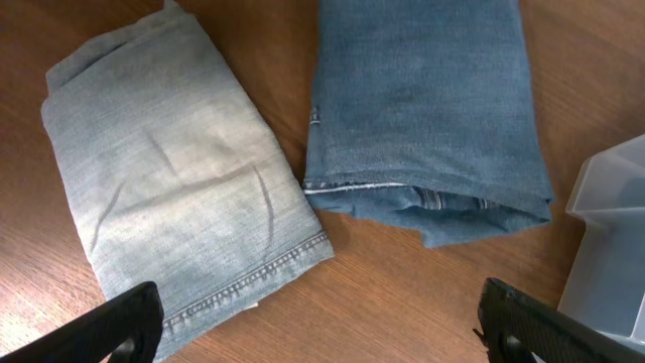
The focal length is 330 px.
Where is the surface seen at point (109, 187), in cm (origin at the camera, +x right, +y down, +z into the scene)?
(-16.0, 0.3, 24.2)

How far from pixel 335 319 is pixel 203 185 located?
0.156 metres

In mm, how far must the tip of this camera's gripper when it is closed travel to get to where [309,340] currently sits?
205

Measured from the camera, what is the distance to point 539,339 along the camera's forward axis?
0.070m

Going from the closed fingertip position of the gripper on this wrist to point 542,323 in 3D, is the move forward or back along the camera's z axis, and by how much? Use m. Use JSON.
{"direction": "back", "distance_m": 0.026}

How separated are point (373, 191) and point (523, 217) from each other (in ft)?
0.431

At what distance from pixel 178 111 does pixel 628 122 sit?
0.422 m

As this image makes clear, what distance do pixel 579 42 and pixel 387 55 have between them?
23.2 centimetres

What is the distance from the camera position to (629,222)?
0.814 ft

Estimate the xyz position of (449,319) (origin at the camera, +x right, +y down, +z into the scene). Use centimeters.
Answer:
(10.9, 11.8, 28.2)

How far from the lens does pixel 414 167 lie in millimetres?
237

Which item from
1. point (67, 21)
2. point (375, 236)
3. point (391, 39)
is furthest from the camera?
point (67, 21)

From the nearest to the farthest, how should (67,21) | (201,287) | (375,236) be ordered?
(201,287)
(375,236)
(67,21)

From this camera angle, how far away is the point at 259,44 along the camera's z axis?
321mm

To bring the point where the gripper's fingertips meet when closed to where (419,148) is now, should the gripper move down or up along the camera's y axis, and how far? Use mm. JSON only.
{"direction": "up", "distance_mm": 59}

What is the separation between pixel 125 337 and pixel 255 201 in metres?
0.181

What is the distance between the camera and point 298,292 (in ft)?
0.920

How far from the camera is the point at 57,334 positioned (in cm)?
6.4

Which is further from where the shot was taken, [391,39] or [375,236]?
[375,236]

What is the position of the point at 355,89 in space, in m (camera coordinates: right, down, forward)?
(0.024, -0.072, 0.252)

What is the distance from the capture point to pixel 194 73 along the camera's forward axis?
268mm

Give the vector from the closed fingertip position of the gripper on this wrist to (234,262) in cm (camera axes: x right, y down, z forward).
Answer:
(-6.6, 2.6, 15.0)

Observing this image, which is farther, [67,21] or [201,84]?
[67,21]

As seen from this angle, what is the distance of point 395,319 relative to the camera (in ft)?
0.918

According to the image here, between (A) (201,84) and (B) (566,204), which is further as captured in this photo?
(B) (566,204)

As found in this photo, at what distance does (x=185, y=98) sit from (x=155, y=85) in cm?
2.5

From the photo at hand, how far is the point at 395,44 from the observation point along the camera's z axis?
260 millimetres
